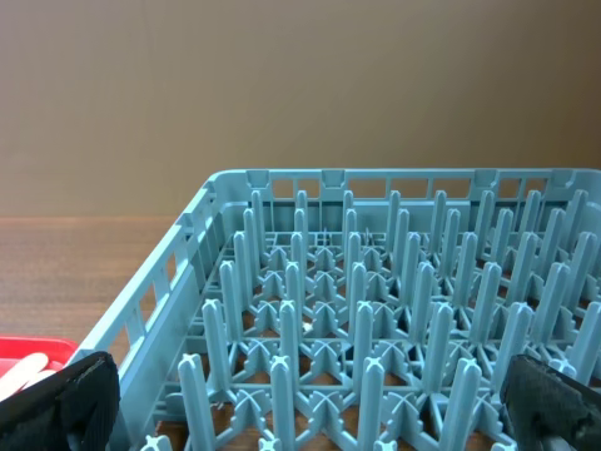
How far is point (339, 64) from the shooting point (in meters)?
0.539

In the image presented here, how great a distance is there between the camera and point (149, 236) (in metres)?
0.575

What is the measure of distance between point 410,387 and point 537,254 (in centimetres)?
27.7

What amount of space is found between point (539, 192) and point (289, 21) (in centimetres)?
37.2

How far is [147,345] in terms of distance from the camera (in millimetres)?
280

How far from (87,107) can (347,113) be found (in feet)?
1.203

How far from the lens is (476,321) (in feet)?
1.130

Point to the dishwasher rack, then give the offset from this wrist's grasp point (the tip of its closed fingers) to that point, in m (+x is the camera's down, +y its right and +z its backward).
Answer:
(416, 315), offset (0.043, 0.098, -0.254)

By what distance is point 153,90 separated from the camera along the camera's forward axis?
563mm

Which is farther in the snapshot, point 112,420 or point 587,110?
point 587,110

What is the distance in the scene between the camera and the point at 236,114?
22.57 inches

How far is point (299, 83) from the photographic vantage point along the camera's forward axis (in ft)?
1.809

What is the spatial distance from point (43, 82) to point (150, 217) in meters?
0.233

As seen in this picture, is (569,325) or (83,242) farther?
(83,242)

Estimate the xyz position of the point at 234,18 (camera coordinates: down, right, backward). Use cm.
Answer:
(-26.6, -8.4, -52.0)

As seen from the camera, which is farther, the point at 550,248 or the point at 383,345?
the point at 550,248

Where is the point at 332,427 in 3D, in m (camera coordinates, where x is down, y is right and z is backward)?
(0.140, 0.022, -0.280)

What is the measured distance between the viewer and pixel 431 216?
0.487 meters
